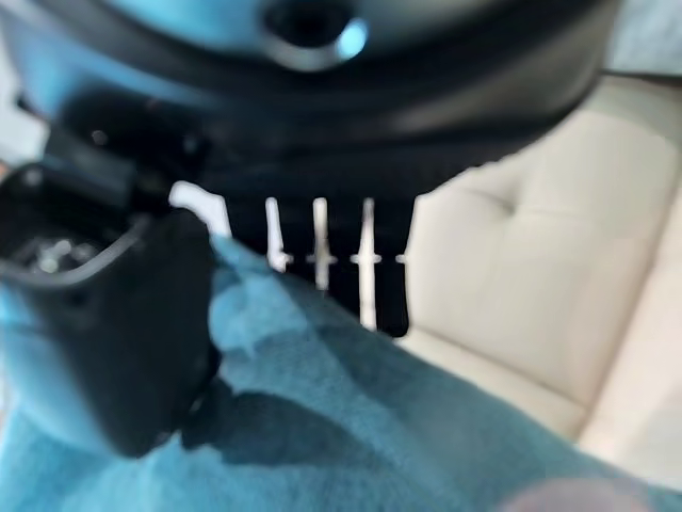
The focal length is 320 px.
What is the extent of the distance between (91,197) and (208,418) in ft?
0.222

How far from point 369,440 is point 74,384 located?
81 millimetres

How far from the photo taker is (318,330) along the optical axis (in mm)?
104

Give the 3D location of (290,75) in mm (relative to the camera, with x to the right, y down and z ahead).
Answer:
(-8, -30, 50)

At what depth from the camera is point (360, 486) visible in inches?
4.20

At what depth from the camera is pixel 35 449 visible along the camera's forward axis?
8.8 centimetres

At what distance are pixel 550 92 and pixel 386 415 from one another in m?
0.092

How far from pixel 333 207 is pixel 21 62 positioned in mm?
69

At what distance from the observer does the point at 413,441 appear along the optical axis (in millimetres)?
98

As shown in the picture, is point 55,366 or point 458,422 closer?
point 55,366

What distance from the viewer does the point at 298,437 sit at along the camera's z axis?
103mm

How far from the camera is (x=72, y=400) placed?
0.067 meters

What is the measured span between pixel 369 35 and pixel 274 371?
0.088 metres

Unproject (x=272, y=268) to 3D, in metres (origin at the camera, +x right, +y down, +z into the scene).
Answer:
(-0.023, 0.001, 0.109)

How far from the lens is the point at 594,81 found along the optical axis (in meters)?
0.066

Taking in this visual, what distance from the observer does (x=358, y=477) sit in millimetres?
106

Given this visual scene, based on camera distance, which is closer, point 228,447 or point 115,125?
point 115,125

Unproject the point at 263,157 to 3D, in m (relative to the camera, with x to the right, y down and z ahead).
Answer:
(-0.016, -0.023, 0.068)

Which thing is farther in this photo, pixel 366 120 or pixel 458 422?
pixel 458 422

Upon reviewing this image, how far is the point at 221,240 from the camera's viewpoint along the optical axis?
9.7 cm
